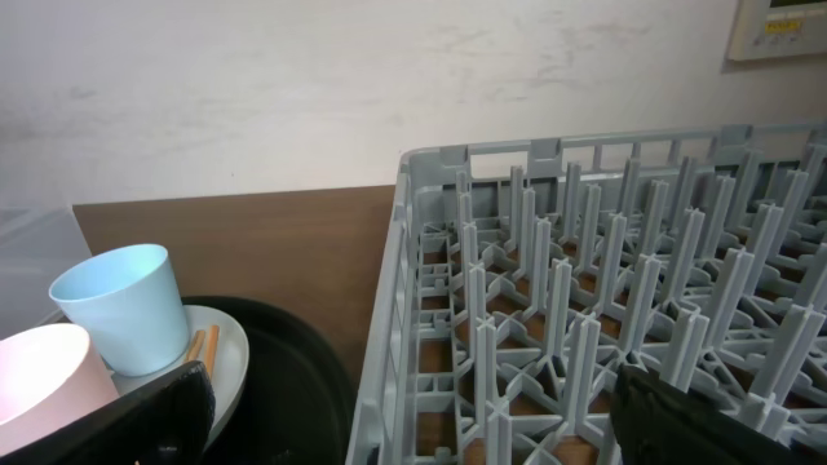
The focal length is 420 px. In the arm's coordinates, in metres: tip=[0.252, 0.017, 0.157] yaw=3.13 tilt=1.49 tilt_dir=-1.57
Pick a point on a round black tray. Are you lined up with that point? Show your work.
Round black tray: at (288, 426)
Where the gripper would land, going straight down: below the picture
Offset right in the picture ≈ -0.098 m
Offset up in the picture ≈ 0.111 m
Picture right, in the arm's axes = (cos(yaw), sin(yaw)) = (cos(3.13), sin(3.13)) = (-1.000, 0.012)
Picture up, in the arm's axes = (-sin(yaw), cos(yaw)) = (-0.012, -1.000)
Move = offset right × picture right + offset up × picture up = -0.098 × (-1.000, 0.012) + 0.111 × (-0.012, -1.000) = (0.097, -0.112) m
Goal = tip + move = (0.252, 0.017) + (0.097, -0.112) = (0.349, -0.095) m
Length of the move = √(0.097² + (-0.112)²) = 0.148 m
Lined up (within 0.02 m)? 0.148 ≥ 0.02, so no
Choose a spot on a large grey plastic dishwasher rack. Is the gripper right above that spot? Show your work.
Large grey plastic dishwasher rack: at (644, 271)
Where the gripper would land, going straight down: below the picture
Offset right in the picture ≈ 0.133 m
Offset up in the picture ≈ 0.144 m
Picture right, in the arm's axes = (cos(yaw), sin(yaw)) = (cos(3.13), sin(3.13)) = (-1.000, 0.012)
Picture up, in the arm's axes = (-sin(yaw), cos(yaw)) = (-0.012, -1.000)
Move = offset right × picture right + offset up × picture up = 0.133 × (-1.000, 0.012) + 0.144 × (-0.012, -1.000) = (-0.135, -0.142) m
Goal = tip + move = (0.252, 0.017) + (-0.135, -0.142) = (0.117, -0.125) m
Length of the move = √((-0.135)² + (-0.142)²) = 0.196 m
Lined up (within 0.02 m)? 0.196 ≥ 0.02, so no
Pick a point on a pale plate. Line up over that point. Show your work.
Pale plate: at (204, 317)
Where the gripper would land, going straight down: below the picture
Offset right in the picture ≈ -0.191 m
Offset up in the picture ≈ 0.207 m
Picture right, in the arm's axes = (cos(yaw), sin(yaw)) = (cos(3.13), sin(3.13)) = (-1.000, 0.012)
Picture up, in the arm's axes = (-sin(yaw), cos(yaw)) = (-0.012, -1.000)
Move = offset right × picture right + offset up × picture up = -0.191 × (-1.000, 0.012) + 0.207 × (-0.012, -1.000) = (0.189, -0.209) m
Goal = tip + move = (0.252, 0.017) + (0.189, -0.209) = (0.441, -0.192) m
Length of the move = √(0.189² + (-0.209)²) = 0.282 m
Lined up before the move (within 0.02 m)? 0.282 ≥ 0.02, so no
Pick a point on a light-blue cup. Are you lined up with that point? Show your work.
Light-blue cup: at (116, 296)
Where the gripper would land, going straight down: below the picture
Offset right in the picture ≈ -0.208 m
Offset up in the picture ≈ 0.156 m
Picture right, in the arm's axes = (cos(yaw), sin(yaw)) = (cos(3.13), sin(3.13)) = (-1.000, 0.012)
Picture up, in the arm's axes = (-sin(yaw), cos(yaw)) = (-0.012, -1.000)
Move = offset right × picture right + offset up × picture up = -0.208 × (-1.000, 0.012) + 0.156 × (-0.012, -1.000) = (0.206, -0.158) m
Goal = tip + move = (0.252, 0.017) + (0.206, -0.158) = (0.458, -0.141) m
Length of the move = √(0.206² + (-0.158)²) = 0.260 m
Lined up (within 0.02 m)? 0.260 ≥ 0.02, so no
